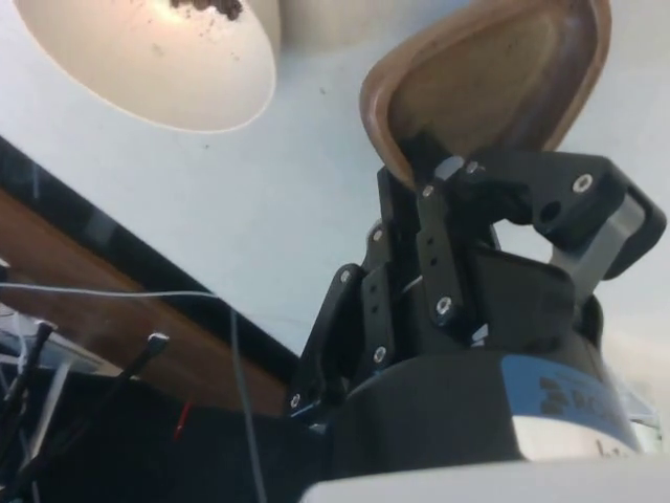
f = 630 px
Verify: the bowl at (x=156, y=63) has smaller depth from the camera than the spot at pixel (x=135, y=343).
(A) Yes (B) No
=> (A) Yes
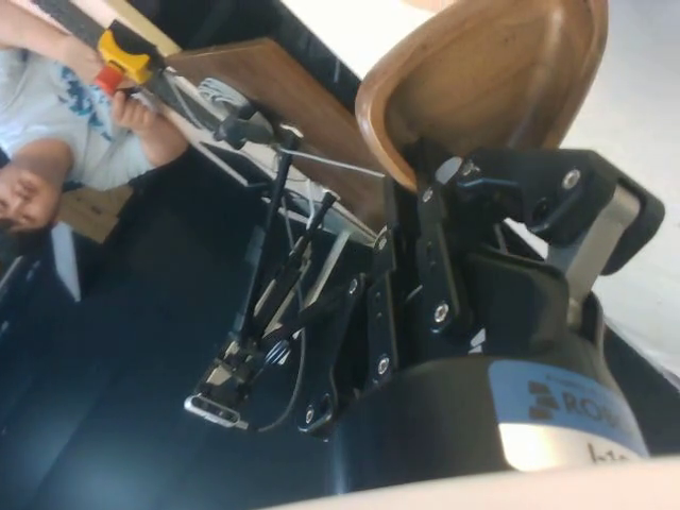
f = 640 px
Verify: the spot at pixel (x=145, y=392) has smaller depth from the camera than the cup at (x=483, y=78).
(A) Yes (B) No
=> (B) No
